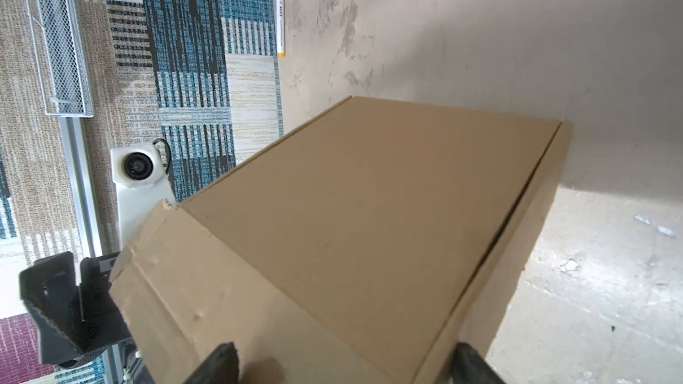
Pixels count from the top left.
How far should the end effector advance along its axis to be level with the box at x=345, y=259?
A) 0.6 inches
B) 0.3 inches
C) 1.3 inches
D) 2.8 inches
C
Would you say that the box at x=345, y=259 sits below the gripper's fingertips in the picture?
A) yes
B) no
B
